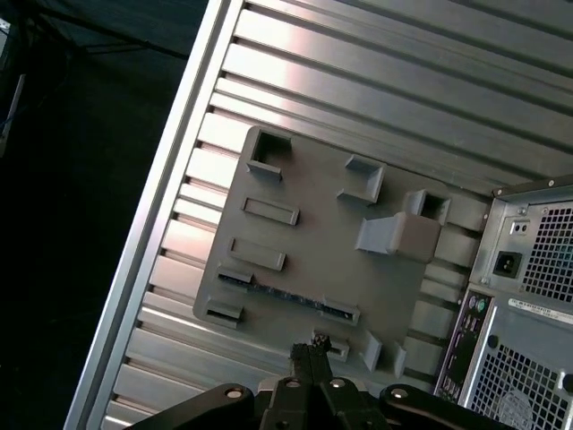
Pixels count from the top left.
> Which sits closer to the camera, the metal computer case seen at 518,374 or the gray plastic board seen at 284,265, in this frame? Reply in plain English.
Looks like the metal computer case.
